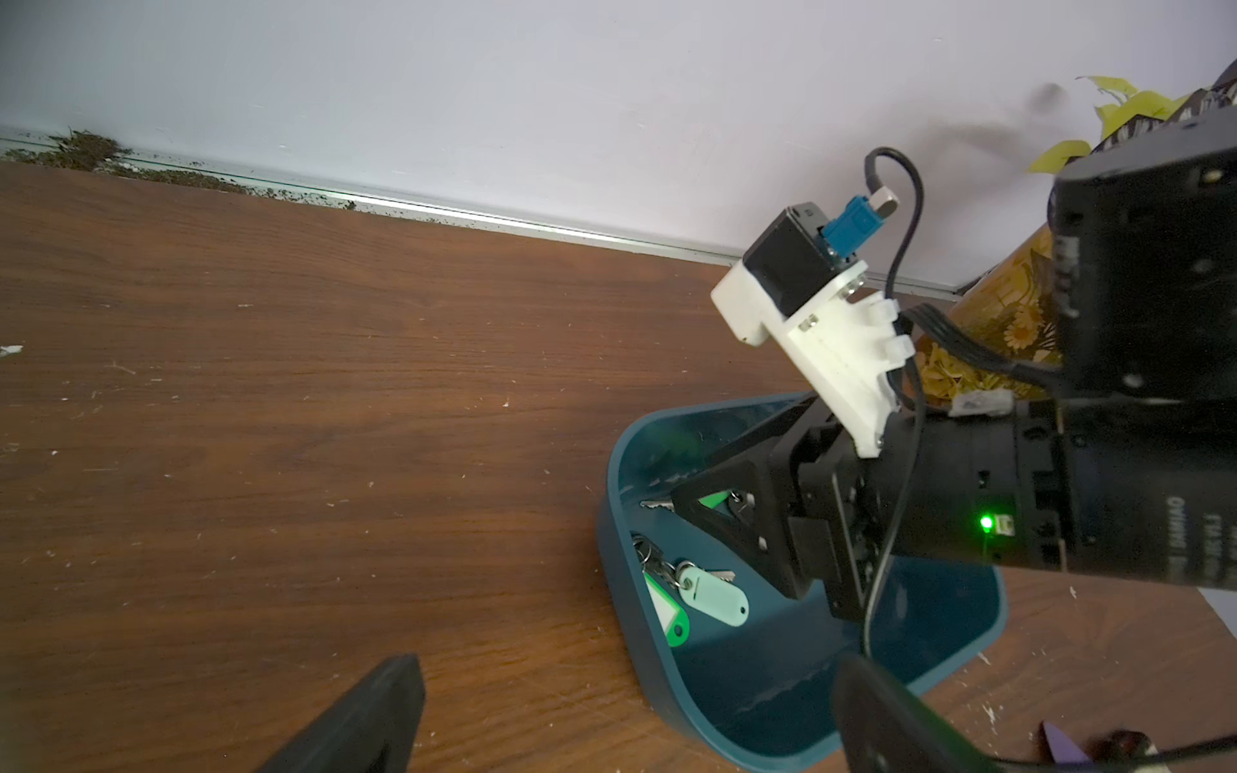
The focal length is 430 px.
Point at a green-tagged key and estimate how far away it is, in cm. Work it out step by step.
Location: (706, 591)
Edges: (675, 577), (748, 614)
Size in pixels = √((748 - 675)² + (614 - 577)²) = 82 px
True size ≈ 5.3 cm
Depth = focal length · true size / size in pixels = 430 · 5.3 / 82 = 27.8 cm
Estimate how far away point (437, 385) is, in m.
0.288
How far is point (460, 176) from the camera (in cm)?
37.7
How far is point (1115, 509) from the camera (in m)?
0.121
